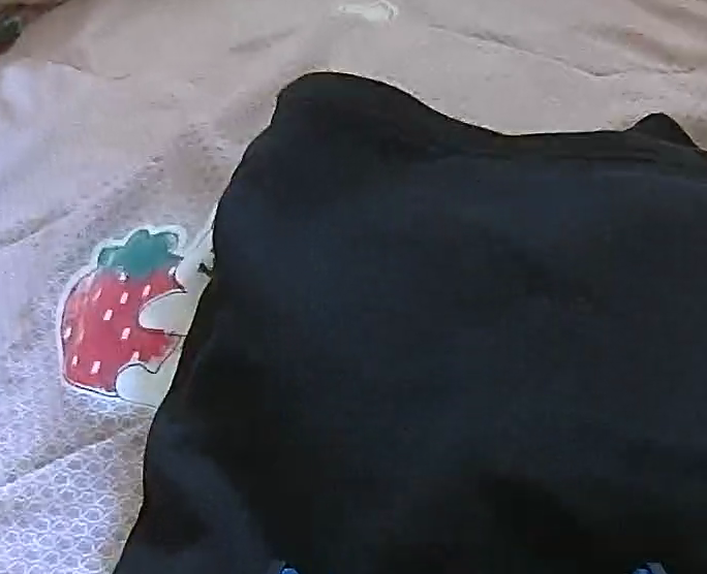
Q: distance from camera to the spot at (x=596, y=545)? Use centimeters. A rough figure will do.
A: The spot at (x=596, y=545) sits 10 cm from the camera.
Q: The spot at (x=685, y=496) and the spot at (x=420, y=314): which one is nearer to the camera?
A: In the comparison between the spot at (x=685, y=496) and the spot at (x=420, y=314), the closer to the camera is the spot at (x=685, y=496).
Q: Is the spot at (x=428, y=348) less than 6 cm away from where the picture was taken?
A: nope
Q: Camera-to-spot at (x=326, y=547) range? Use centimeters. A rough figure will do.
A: The camera is separated from the spot at (x=326, y=547) by 11 cm.
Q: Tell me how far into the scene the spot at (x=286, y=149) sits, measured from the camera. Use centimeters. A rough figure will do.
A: The spot at (x=286, y=149) has a depth from the camera of 19 cm.
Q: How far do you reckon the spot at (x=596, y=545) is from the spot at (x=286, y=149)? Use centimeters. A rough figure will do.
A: distance from the spot at (x=596, y=545) to the spot at (x=286, y=149) is roughly 14 cm
